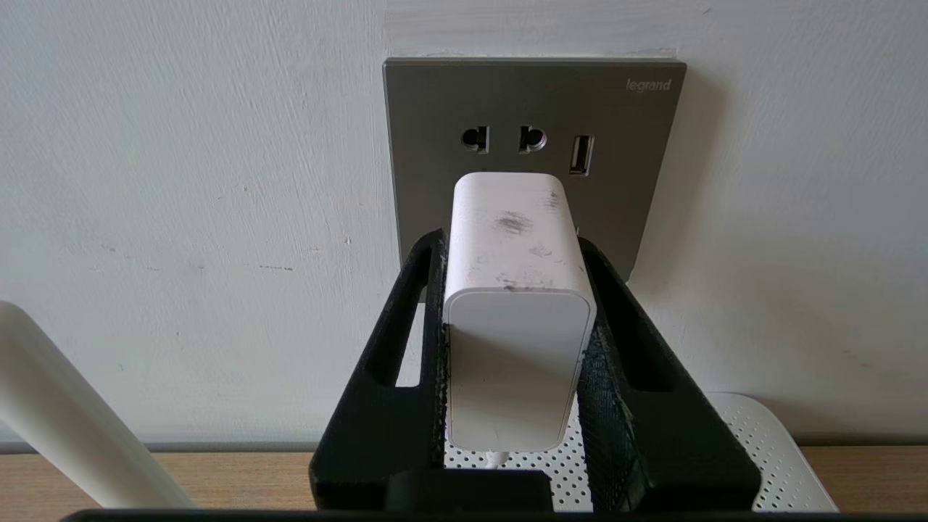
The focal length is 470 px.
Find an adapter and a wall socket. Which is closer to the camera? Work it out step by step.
Adapter: pixel (517, 290), depth ≈ 8.9 cm
Wall socket: pixel (533, 109), depth ≈ 13.7 cm
Compare the depths: 8.9 < 13.7
Closer to the camera: adapter
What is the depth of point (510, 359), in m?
0.10
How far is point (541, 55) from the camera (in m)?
0.13
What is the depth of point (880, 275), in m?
0.18
